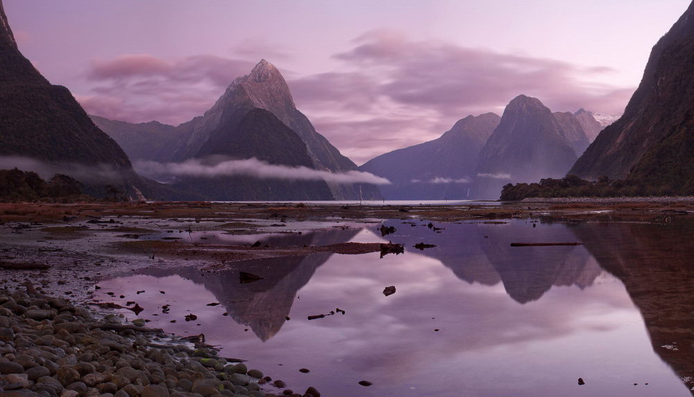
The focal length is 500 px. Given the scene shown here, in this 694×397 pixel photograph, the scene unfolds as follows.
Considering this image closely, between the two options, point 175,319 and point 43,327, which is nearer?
point 43,327

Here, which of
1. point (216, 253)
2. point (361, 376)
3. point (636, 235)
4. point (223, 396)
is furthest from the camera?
point (636, 235)

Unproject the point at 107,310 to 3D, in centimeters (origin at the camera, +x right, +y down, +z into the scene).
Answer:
(-813, 380, 1688)

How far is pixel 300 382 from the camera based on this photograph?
35.5 feet

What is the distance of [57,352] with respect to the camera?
9.61 meters

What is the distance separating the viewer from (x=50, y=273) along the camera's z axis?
24234mm

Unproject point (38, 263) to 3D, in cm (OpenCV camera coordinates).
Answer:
(-1608, 340, 2588)

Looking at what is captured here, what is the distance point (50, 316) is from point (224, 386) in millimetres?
6800

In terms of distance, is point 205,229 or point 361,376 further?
point 205,229

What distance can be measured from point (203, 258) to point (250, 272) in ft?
23.8

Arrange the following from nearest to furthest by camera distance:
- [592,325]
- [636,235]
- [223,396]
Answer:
[223,396] → [592,325] → [636,235]

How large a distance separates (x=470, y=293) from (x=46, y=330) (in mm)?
15536

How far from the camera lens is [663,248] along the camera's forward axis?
35.0 meters

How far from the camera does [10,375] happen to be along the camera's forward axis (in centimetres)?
768

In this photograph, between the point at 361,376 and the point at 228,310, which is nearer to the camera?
the point at 361,376

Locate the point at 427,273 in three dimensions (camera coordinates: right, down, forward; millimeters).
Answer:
(4341, 4024, 26656)

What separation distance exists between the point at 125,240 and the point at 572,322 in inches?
1503

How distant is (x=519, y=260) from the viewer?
30.7m

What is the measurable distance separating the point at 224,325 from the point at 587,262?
73.9 feet

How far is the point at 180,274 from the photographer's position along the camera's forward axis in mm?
25641

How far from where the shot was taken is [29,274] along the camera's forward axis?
2347cm

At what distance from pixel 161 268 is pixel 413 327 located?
1729cm

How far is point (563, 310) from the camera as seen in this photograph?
17422 millimetres
